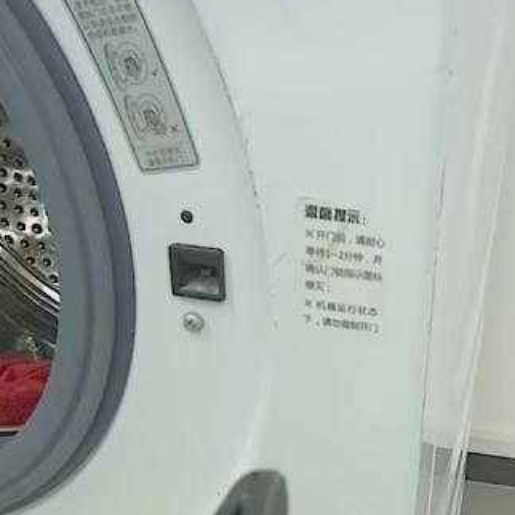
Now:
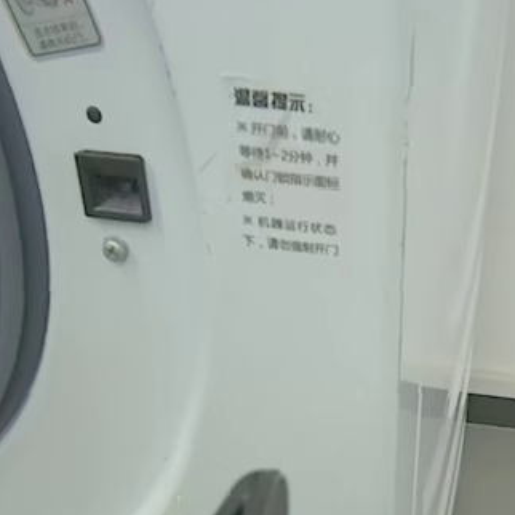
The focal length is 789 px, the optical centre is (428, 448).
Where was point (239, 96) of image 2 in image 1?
[309, 211]
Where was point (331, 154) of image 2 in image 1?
[377, 255]
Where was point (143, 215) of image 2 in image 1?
[219, 295]
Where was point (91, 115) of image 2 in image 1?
[184, 217]
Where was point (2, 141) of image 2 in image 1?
[107, 233]
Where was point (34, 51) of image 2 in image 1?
[143, 167]
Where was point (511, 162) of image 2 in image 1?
[510, 241]
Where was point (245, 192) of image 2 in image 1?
[308, 282]
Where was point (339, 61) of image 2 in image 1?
[389, 187]
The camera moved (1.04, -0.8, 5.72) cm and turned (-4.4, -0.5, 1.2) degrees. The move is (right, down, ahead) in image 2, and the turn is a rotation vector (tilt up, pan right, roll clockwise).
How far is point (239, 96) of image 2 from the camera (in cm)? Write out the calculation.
Match in image 1: (309, 211)
Lens distortion: small
Corrected for the turn = (309, 211) rotated by (4.4, 0.5, -1.2) degrees = (307, 146)
Disparity in x = 307 − 239 = 68 px
Pixels from centre = 307 − 428 = -121 px
Depth = (focal length × move right − pixels from centre × move ahead) / disparity = (789 × 1.04 − (-121) × 5.72) / 68 = (820.56 − (-692.12)) / 68 = 1512.68 / 68 = 22.2 cm
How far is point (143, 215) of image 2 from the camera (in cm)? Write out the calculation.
Match in image 1: (219, 295)
Lens distortion: small
Corrected for the turn = (219, 295) rotated by (4.4, 0.5, -1.2) degrees = (219, 236)
Disparity in x = 219 − 143 = 76 px
Pixels from centre = 219 − 428 = -209 px
Depth = (focal length × move right − pixels from centre × move ahead) / disparity = (789 × 1.04 − (-209) × 5.72) / 76 = (820.56 − (-1195.48)) / 76 = 2016.04 / 76 = 26.5 cm
